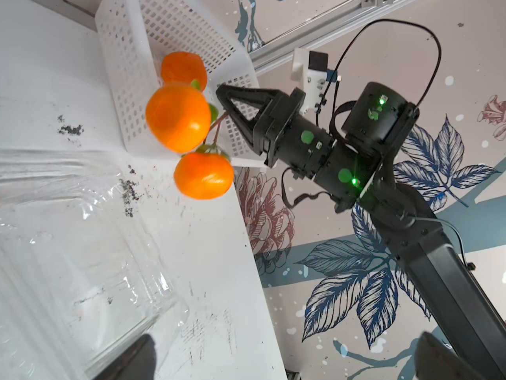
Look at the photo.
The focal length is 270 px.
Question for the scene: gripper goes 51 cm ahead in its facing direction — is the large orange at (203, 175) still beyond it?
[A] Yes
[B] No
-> [B]
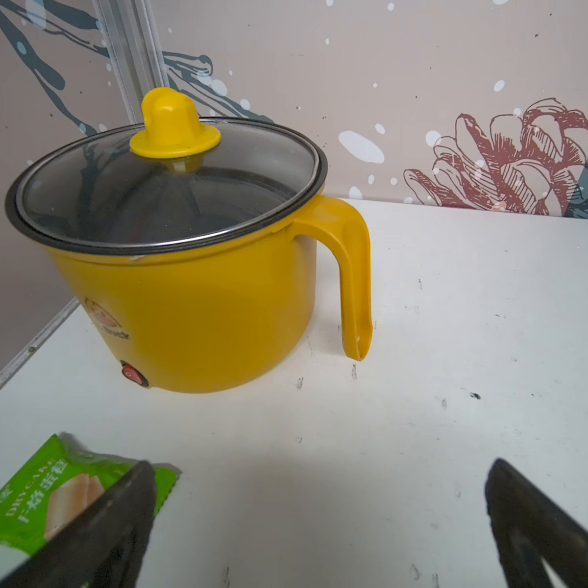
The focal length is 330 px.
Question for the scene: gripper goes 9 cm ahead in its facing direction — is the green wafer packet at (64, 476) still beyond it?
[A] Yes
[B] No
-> [B]
